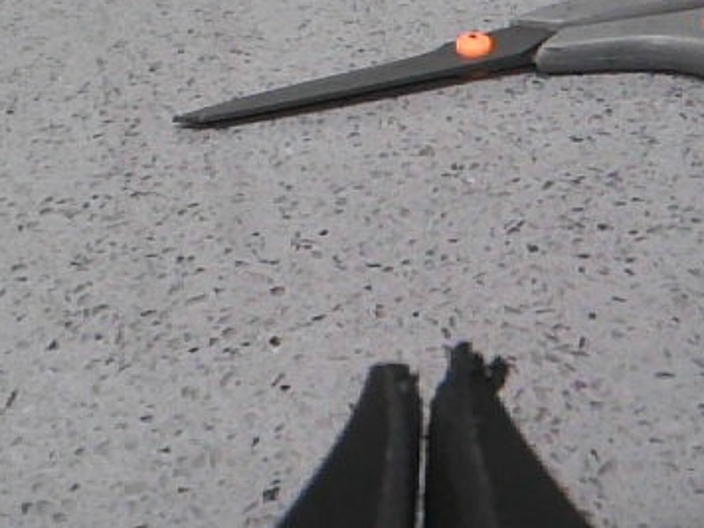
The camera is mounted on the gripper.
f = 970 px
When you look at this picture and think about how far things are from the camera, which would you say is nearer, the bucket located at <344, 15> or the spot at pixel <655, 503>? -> bucket not found
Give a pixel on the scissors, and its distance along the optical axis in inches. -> <584, 40>, 10.0 inches
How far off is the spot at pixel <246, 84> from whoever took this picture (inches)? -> roughly 10.2 inches
